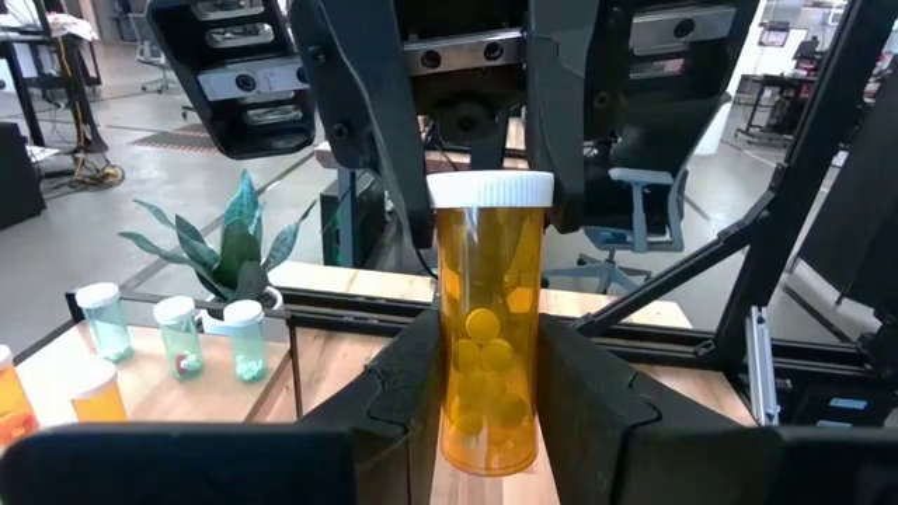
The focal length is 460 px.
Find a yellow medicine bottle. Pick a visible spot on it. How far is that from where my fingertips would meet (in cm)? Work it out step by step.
Where the fingertips would meet: at (494, 335), depth: about 11.0 cm
Yellow medicine bottle: at (491, 202), depth: about 8.9 cm
Ahead = object depth - fingertip depth = 8.9 - 11.0 = -2.1 cm
Right of the fingertips: about -0.2 cm
Down from the fingertips: about -2.9 cm
Distance = sqrt(ahead^2 + right^2 + down^2) = sqrt((-2.1)^2 + (-0.2)^2 + (-2.9)^2) = 3.6 cm
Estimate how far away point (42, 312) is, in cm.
202.2
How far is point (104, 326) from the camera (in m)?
0.36
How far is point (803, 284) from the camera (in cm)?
258.7
